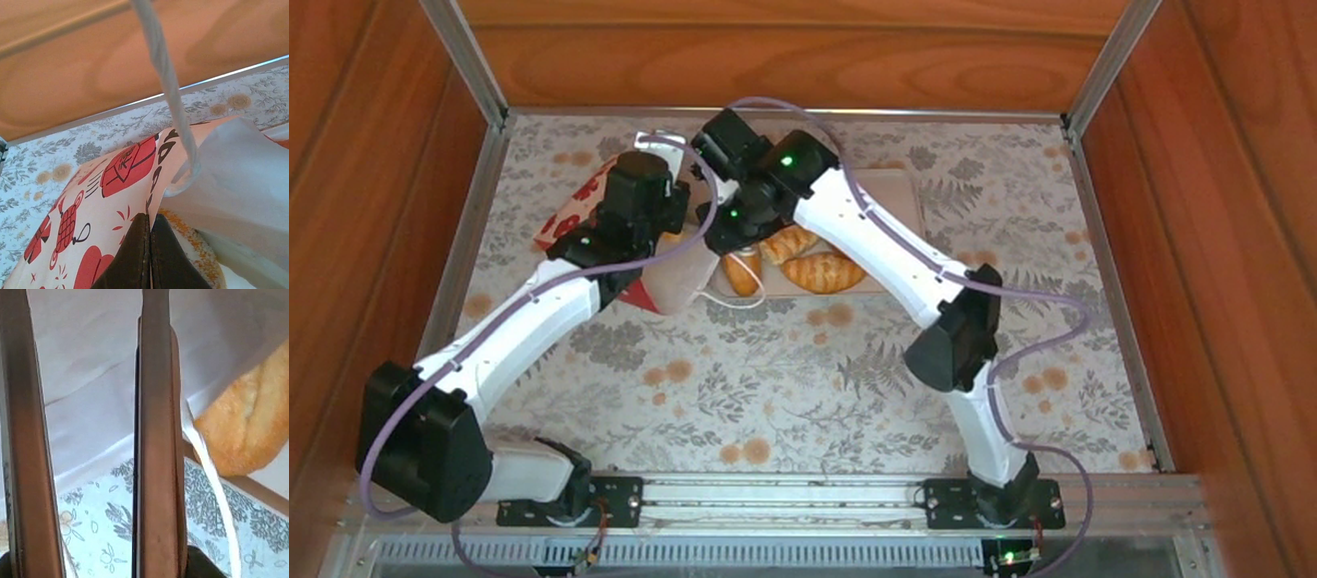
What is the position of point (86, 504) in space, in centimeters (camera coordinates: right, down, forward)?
(-4.2, 5.1, 30.6)

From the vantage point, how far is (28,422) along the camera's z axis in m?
0.086

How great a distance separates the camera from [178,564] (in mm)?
82

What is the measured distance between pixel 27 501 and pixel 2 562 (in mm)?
13

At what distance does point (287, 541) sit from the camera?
0.292 meters

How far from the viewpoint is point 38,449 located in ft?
0.279

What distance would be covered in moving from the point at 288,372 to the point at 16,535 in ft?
0.619

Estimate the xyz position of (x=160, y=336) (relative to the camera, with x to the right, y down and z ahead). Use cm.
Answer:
(0.3, -2.2, 9.8)

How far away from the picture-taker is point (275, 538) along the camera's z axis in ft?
0.961

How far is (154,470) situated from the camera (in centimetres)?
8.7

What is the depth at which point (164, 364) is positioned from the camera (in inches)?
3.74

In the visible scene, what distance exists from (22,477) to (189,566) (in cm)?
3.6

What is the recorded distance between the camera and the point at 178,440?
0.091 m

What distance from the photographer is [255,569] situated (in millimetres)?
296

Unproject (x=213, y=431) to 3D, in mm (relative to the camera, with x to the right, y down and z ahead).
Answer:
(39, -1, 251)

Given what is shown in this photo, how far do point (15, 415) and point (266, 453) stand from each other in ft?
0.624
